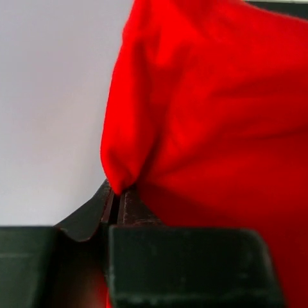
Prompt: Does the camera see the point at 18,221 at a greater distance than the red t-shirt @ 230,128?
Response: yes

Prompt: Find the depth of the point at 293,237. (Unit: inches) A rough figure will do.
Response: The camera is 5 in from the point at 293,237.

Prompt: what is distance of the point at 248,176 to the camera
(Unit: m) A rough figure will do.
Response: 0.14 m or so.

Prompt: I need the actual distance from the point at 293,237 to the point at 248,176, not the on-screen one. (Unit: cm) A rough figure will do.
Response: About 4 cm.

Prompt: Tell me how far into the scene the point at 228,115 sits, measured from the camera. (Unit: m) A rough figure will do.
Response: Somewhere near 0.14 m.

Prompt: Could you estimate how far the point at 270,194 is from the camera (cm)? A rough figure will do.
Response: About 14 cm from the camera.

